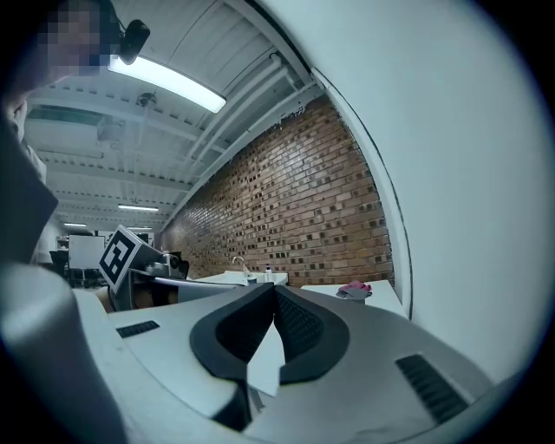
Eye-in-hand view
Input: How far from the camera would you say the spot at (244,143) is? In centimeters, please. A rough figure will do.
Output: 162 centimeters
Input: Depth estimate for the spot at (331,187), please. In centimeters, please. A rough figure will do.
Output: 96 centimeters
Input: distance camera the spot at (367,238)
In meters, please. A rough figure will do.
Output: 0.79 meters
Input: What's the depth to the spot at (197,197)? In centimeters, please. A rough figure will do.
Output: 249 centimeters
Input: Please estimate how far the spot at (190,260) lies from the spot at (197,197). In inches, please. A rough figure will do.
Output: 57 inches
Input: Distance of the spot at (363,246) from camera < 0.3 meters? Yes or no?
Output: no
